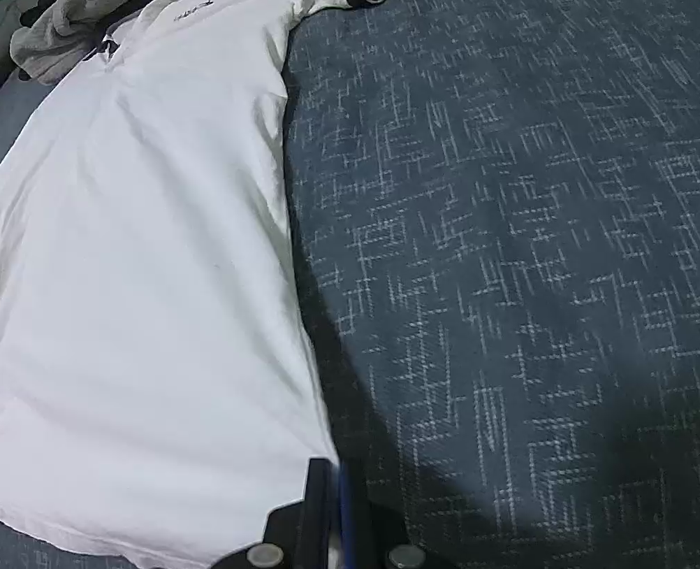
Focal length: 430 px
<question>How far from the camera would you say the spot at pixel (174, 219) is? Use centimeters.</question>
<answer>27 cm.</answer>
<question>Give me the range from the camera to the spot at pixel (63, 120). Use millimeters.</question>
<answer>468 mm.</answer>
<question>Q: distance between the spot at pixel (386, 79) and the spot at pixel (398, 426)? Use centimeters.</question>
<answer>22 cm.</answer>
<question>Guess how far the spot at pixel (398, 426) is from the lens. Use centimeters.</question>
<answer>17 cm.</answer>
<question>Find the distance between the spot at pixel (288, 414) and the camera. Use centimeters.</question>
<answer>18 cm.</answer>
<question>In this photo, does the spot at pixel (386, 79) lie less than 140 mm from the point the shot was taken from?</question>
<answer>No.</answer>
